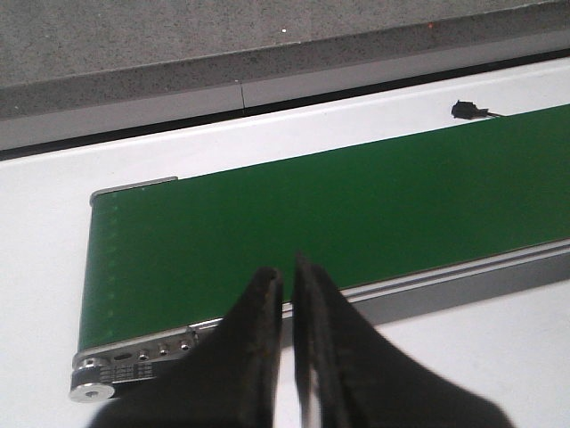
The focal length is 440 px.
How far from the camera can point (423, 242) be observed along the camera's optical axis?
34.4 centimetres

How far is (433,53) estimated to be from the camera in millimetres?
583

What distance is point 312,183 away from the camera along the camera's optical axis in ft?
1.298

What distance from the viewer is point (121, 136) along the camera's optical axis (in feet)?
1.856

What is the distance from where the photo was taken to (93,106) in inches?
20.65

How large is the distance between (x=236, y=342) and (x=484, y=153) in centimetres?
38.9

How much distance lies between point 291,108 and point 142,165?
0.208m

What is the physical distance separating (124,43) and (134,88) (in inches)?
2.46

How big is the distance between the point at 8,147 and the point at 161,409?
593mm

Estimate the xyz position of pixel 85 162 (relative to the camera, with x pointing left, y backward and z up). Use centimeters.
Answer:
(24.3, -53.4, 3.8)

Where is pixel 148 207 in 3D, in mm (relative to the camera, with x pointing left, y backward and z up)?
(121, -386, -11)

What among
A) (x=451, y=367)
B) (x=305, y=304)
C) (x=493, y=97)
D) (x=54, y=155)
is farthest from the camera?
(x=493, y=97)

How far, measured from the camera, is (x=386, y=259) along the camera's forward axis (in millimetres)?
336

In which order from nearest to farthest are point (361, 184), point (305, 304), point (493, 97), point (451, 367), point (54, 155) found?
point (305, 304)
point (451, 367)
point (361, 184)
point (54, 155)
point (493, 97)

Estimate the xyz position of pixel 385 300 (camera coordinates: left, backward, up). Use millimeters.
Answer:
(-78, -344, -84)

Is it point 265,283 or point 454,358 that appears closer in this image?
point 265,283

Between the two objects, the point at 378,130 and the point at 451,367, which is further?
the point at 378,130

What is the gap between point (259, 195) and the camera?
38.9 cm

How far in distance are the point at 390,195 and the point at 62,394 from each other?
1.015ft

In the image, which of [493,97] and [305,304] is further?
[493,97]

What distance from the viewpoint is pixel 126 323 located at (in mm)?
311

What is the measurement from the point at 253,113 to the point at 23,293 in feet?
1.101

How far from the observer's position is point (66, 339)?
37.6cm
